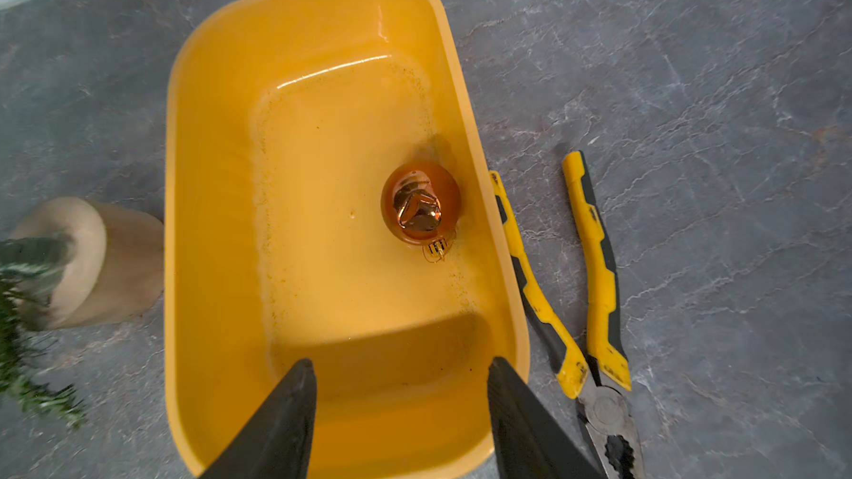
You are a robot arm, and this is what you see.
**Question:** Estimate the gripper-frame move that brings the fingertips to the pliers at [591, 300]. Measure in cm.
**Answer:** 10.0 right; 3.8 down; 7.7 forward

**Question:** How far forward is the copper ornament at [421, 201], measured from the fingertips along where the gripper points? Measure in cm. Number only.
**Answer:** 9.3

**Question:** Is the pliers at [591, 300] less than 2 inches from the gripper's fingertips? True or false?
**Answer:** false

